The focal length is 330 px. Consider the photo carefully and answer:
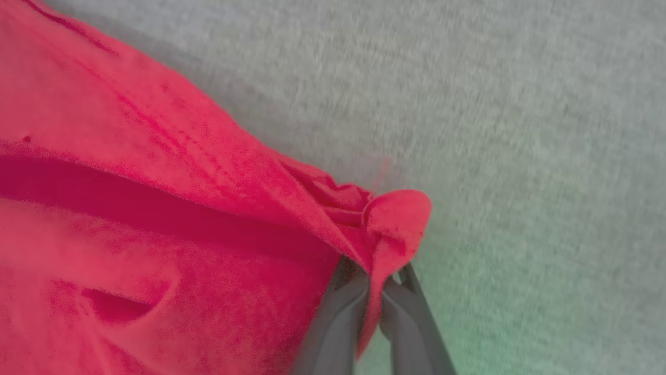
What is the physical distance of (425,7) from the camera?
0.336 ft

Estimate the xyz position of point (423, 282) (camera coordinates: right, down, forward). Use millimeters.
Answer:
(28, 29, 99)

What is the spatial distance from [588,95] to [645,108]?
0.020 meters

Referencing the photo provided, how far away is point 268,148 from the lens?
0.097 m

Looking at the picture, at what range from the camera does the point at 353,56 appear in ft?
0.337

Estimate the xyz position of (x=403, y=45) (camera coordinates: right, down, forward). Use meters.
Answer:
(0.022, -0.045, 0.102)

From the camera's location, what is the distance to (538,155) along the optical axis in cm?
9.7

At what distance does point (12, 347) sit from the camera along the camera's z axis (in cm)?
10.9

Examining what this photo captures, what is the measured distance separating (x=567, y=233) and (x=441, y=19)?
3.08 inches

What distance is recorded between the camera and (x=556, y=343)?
96 millimetres

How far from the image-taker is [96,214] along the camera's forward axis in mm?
104

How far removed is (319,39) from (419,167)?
51 millimetres

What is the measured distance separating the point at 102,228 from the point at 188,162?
0.033m

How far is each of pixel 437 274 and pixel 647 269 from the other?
0.225ft

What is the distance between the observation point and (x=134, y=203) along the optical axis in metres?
0.102

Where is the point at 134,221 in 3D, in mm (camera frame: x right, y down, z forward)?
(-57, 10, 102)

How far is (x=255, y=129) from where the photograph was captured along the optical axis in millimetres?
104

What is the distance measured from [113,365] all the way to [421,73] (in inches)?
5.03
